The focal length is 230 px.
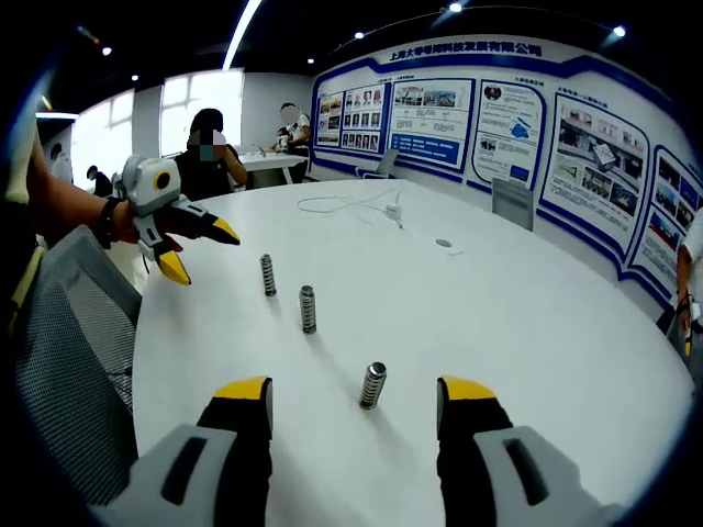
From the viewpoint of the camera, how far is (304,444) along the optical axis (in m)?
0.14

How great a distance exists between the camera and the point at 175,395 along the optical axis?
150mm

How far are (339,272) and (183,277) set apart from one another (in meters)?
0.23

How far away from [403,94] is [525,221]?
2.14m

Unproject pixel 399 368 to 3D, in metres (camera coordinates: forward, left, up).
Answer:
(0.219, -0.044, -0.098)

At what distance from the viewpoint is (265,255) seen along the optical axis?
27.3 cm

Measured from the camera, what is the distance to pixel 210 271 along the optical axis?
0.33 meters

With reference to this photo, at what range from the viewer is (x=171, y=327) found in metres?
0.22

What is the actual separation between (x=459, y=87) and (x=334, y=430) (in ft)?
8.75

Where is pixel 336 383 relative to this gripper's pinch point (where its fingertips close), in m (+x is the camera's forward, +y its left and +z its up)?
(0.074, 0.022, -0.043)

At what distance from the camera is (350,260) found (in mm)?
398

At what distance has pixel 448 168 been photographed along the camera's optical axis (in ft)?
6.96

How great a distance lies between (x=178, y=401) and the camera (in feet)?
0.48

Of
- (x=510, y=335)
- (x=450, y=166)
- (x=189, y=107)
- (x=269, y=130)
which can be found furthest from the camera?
(x=269, y=130)

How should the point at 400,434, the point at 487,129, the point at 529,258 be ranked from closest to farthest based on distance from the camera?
1. the point at 400,434
2. the point at 529,258
3. the point at 487,129

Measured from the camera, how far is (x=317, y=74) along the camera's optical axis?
11.157ft

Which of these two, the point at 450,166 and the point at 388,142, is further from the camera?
the point at 388,142

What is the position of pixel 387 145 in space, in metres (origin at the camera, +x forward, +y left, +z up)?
(2.706, -0.411, 1.657)

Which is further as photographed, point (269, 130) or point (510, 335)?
point (269, 130)

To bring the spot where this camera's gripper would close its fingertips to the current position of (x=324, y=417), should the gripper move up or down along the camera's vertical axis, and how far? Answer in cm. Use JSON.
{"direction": "down", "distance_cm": 6.2}

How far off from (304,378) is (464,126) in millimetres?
2467

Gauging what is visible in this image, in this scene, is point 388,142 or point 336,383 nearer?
point 336,383

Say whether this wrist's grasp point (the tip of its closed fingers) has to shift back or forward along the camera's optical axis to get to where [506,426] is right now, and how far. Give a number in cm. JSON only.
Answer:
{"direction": "back", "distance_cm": 7.1}

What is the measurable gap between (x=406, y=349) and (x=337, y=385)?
8.8 cm

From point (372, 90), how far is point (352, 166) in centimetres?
128.2

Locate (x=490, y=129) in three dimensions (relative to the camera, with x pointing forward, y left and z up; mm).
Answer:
(1565, -1235, 1311)

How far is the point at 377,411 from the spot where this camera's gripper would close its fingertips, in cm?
8.1
